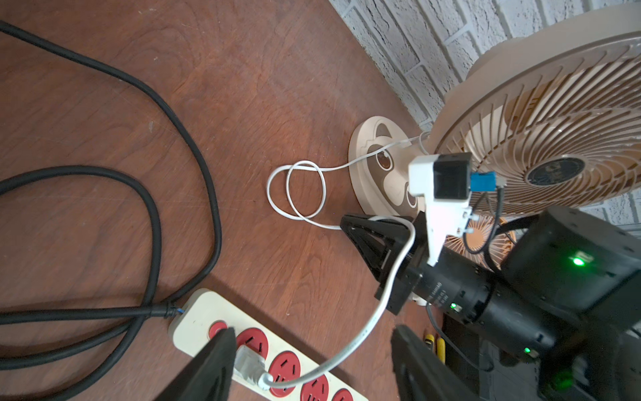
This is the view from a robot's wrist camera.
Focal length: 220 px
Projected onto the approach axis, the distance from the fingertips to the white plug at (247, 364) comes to 4.3 cm.
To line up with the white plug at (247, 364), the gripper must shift left.
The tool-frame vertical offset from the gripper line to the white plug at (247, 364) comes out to 9.6 cm down.
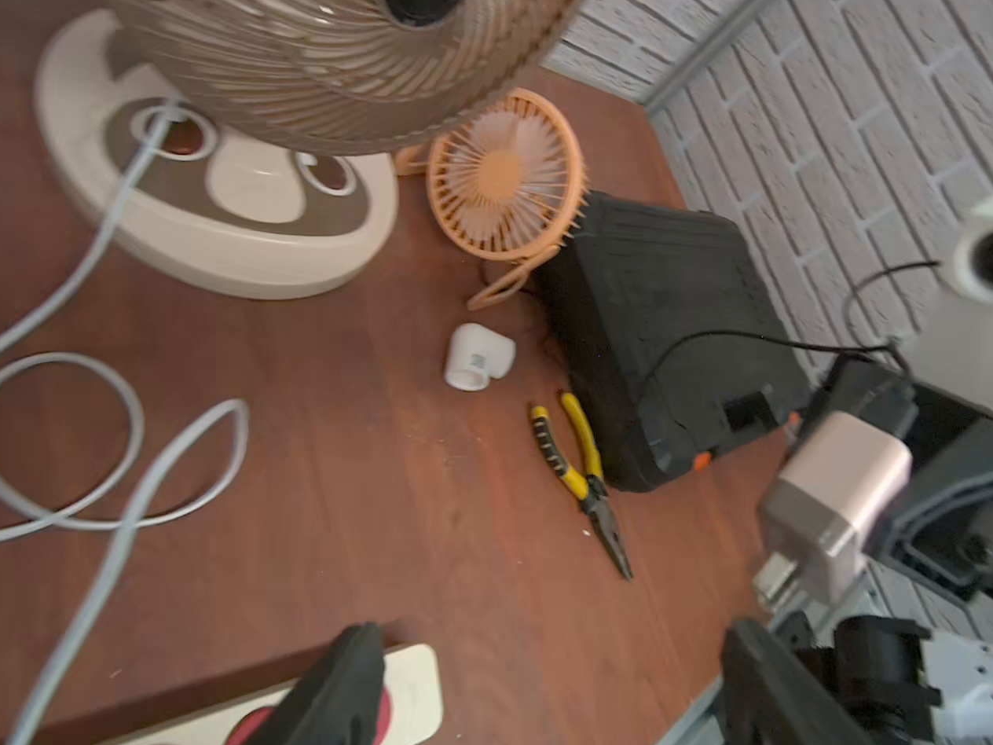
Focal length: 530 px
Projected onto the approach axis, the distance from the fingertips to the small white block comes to 29.4 cm.
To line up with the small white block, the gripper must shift left.
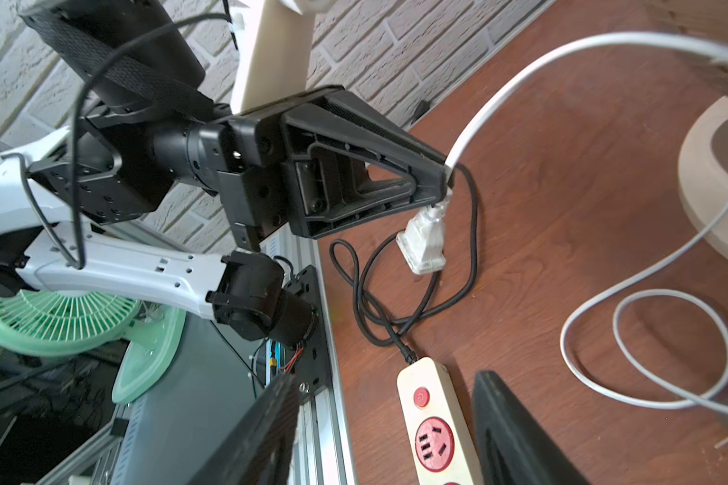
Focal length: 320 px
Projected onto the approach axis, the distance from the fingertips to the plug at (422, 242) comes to 8.2 cm.
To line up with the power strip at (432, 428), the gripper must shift right.
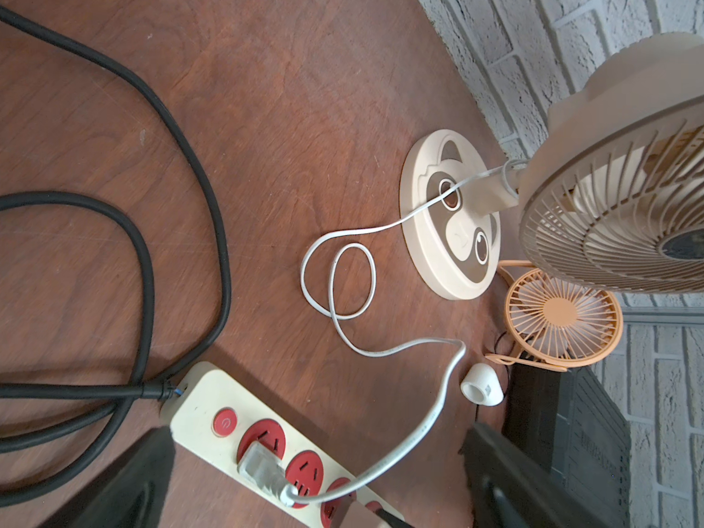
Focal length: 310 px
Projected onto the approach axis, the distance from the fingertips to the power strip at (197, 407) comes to 7.0 cm.
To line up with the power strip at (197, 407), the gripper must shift left.
